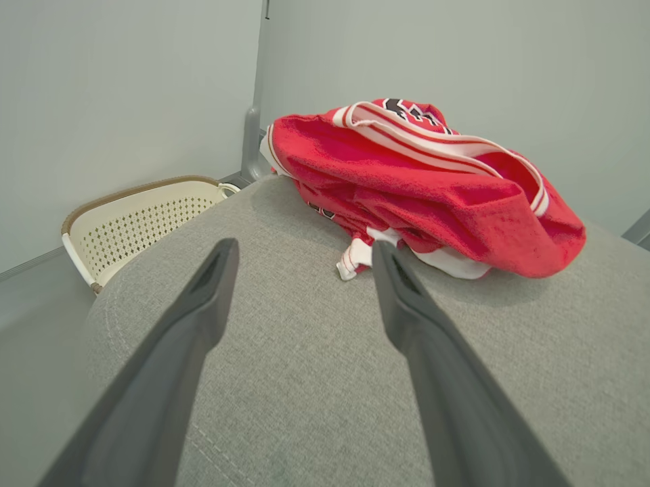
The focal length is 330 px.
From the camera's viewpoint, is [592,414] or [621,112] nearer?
[592,414]

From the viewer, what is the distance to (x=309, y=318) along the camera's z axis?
245 millimetres

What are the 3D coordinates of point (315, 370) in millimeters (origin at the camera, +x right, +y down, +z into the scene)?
(-6, 84, 222)

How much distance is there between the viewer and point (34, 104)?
0.400 meters

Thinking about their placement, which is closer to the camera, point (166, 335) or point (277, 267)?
point (166, 335)

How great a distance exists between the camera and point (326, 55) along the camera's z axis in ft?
2.786

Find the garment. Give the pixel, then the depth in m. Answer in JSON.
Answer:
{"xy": [427, 196], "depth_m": 0.245}

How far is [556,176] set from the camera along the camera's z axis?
2.359ft

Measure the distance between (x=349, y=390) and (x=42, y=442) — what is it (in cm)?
45.3

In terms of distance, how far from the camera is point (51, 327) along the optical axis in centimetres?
49.8

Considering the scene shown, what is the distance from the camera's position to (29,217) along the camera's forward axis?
0.475 metres

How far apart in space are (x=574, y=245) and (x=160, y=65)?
24.32 inches

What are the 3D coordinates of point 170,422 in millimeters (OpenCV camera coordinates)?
(-30, 35, 62)

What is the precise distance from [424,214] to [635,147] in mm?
643

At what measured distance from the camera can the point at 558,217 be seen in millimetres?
271

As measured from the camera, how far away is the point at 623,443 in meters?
0.228

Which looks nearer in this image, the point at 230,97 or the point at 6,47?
the point at 6,47

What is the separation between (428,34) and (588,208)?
19.54 inches
